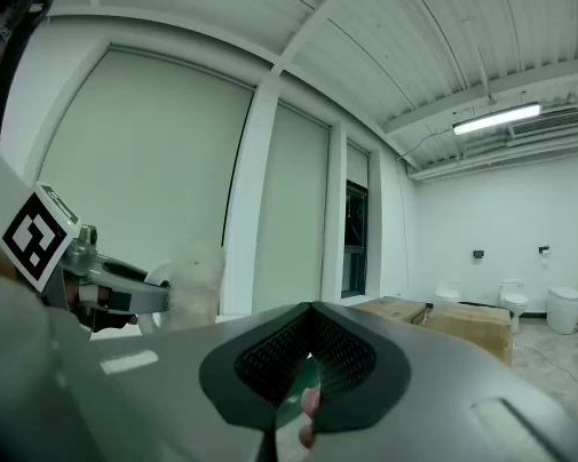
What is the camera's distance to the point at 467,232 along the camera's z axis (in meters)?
1.872

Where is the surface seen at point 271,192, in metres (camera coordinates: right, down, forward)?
(-0.152, -0.331, 1.484)

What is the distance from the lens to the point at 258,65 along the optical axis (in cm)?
120.4

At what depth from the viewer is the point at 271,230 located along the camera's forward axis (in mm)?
1473

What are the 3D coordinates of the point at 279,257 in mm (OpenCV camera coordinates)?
(-81, 232, 1500)

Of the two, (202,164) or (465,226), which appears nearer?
(202,164)

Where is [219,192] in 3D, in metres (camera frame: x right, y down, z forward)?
(-0.533, -0.284, 1.272)

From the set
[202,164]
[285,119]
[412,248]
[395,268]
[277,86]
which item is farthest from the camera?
[412,248]

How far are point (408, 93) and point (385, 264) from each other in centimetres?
209.5

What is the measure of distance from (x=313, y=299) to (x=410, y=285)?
178.9cm

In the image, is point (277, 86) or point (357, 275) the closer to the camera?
point (277, 86)

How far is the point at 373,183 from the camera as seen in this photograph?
211.4 cm

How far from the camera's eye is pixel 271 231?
1.473 metres

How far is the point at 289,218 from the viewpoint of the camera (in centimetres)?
155.5

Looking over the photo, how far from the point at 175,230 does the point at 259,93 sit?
1294mm

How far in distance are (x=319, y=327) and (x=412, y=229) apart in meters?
3.070

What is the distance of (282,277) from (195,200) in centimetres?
92.4

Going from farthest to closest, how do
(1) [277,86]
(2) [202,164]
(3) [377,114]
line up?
(3) [377,114] > (1) [277,86] > (2) [202,164]

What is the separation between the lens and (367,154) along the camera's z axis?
2.215 m

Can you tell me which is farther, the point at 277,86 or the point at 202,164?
the point at 277,86

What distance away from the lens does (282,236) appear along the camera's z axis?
1.519 m

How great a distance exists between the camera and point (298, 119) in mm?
1637

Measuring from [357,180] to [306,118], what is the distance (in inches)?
39.61
